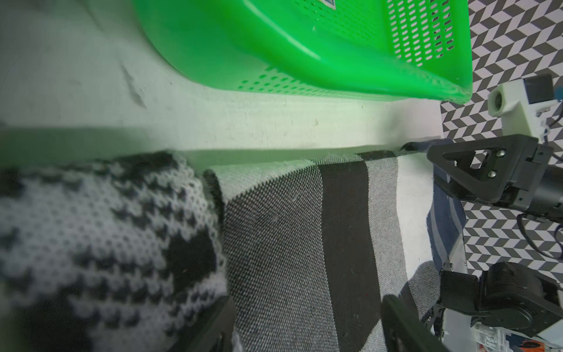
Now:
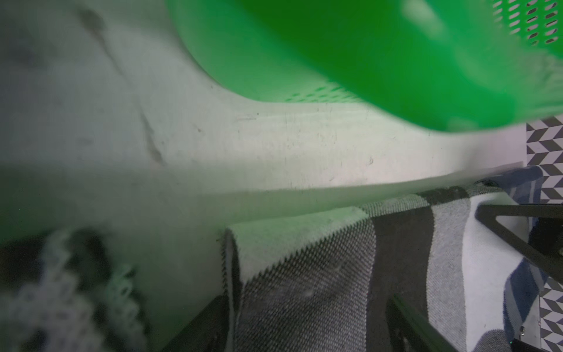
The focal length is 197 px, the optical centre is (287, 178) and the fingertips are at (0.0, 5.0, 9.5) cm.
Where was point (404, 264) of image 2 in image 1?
[348, 204]
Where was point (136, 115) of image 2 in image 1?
[116, 65]
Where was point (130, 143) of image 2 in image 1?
[113, 87]
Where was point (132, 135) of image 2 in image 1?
[114, 81]
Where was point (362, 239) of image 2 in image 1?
[311, 179]
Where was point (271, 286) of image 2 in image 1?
[246, 207]
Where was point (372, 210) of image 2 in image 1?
[318, 160]
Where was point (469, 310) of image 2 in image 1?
[406, 246]
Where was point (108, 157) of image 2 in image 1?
[95, 96]
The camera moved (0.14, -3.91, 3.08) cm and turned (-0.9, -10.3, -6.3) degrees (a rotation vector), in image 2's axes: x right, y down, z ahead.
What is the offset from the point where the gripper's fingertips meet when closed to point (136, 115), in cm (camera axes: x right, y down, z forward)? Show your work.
Match in image 1: (116, 65)
Lens distortion: small, but non-square pixels can throw off triangulation
Depth by eye ≈ 8.1 cm
Right of the camera = (x − centre x) × depth ÷ focal length = (136 − 287) × 8.1 ÷ 197 = -6.2 cm
Down from the camera = (y − centre y) × depth ÷ focal length = (115 − 178) × 8.1 ÷ 197 = -2.6 cm
Offset = (right, down, depth) − fingertips = (-6.2, -2.6, 8.1) − (0.0, 5.0, 9.5) = (-6.2, -7.6, -1.4) cm
Would closing now pinch that exact spot? no
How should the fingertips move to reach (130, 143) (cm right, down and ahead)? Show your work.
Match in image 1: (113, 87)
Lens distortion: small
Without the rotation = (113, 87) rotated by (0.9, 10.3, 6.3) degrees = (176, 80)
Disparity in y = 80 − 143 = -63 px
Pixels from centre = 80 − 178 = -98 px
Depth = (focal length × move down − pixels from centre × move ahead) ÷ disparity = (197 × (-3.91) − (-98) × 3.08) ÷ (-63) = (-770.27 − (-301.84)) ÷ (-63) = -468.43 ÷ (-63) = 7.4 cm
Right of the camera = (x − centre x) × depth ÷ focal length = (130 − 287) × 7.4 ÷ 197 = -5.9 cm
Down from the camera = (y − centre y) × depth ÷ focal length = (143 − 178) × 7.4 ÷ 197 = -1.3 cm
Offset = (right, down, depth) − fingertips = (-5.9, -1.3, 7.4) − (0.0, 5.0, 9.5) = (-5.9, -6.3, -2.1) cm
Would closing now pinch that exact spot? no
